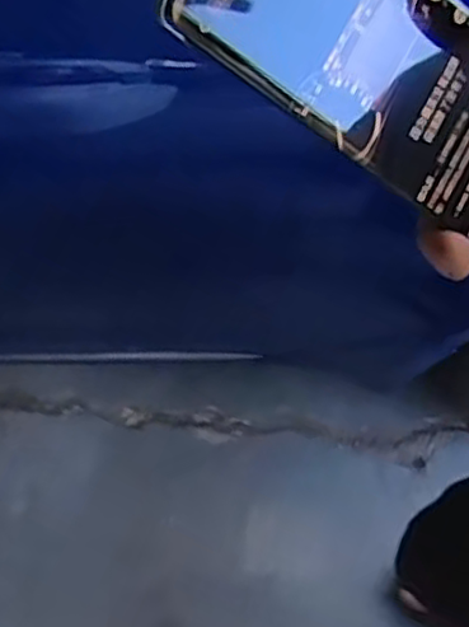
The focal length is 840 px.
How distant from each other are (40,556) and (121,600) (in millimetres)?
152

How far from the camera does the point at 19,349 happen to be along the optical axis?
1.297 m

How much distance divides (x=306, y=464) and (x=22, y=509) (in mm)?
495

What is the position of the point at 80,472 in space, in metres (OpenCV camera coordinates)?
(-0.266, 0.275, 1.494)

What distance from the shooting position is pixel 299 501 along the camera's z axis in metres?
1.493

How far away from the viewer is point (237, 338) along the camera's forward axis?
1277 millimetres

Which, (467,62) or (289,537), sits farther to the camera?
(289,537)

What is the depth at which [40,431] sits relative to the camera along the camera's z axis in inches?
60.37

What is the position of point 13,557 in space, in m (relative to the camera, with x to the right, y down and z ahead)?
(-0.360, 0.397, 1.417)

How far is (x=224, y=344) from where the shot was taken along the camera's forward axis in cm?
129.0

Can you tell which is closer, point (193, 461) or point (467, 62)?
point (467, 62)

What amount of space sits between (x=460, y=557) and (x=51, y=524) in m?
0.770

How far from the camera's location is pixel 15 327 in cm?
127.5

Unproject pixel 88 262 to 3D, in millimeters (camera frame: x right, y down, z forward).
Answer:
(-203, -72, 1175)

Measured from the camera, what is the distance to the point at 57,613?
1395 millimetres

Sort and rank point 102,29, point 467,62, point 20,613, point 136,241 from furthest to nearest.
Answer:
point 20,613, point 136,241, point 102,29, point 467,62

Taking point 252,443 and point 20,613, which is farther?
point 252,443

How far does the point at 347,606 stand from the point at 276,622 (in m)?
0.120

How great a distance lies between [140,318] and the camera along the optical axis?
1257mm

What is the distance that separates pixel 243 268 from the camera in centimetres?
112.8

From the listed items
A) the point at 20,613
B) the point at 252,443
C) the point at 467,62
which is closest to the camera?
the point at 467,62

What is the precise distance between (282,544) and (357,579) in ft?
0.449

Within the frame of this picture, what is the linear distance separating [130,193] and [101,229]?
97 millimetres
